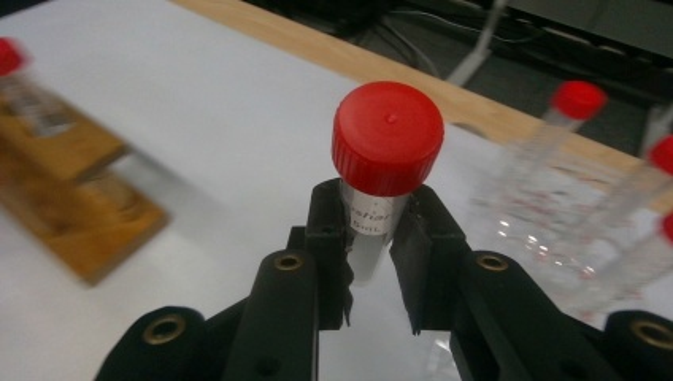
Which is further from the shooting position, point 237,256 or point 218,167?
point 218,167

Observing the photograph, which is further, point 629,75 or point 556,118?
point 629,75

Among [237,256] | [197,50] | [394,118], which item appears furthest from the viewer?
[197,50]

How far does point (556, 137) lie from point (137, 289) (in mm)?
285

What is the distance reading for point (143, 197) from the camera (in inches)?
10.25

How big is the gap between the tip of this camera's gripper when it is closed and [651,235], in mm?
133

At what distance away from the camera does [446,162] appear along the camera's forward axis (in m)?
0.322

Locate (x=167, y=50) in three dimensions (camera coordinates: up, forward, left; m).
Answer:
(0.166, 0.407, 0.200)

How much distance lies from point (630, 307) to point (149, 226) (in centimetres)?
35.2

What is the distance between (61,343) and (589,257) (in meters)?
0.366

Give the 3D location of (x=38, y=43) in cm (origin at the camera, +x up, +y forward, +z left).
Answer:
(17.1, 40.0, 34.6)

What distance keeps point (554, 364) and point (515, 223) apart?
250mm

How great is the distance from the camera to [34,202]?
25.1cm

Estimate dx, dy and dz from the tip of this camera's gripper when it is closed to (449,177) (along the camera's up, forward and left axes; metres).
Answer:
(0.018, 0.199, -0.094)

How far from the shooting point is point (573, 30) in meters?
1.717

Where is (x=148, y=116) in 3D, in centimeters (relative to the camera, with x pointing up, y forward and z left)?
(7.2, 33.7, 18.4)

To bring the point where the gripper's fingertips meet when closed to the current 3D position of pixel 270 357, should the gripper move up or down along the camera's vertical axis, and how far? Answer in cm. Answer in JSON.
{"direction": "down", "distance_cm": 1.7}

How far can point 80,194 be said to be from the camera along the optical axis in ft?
0.847

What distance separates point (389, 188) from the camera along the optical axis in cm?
5.8

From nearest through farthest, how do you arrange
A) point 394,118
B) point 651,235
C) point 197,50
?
point 394,118
point 651,235
point 197,50

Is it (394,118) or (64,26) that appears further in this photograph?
(64,26)

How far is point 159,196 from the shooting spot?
0.922 feet

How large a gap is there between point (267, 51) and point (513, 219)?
1.078ft

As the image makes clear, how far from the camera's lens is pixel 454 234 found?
2.87 inches

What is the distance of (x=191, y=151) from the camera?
1.024 feet

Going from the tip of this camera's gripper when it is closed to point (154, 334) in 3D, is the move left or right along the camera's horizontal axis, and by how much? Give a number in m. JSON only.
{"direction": "left", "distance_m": 0.038}

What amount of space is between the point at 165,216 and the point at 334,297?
0.221 metres
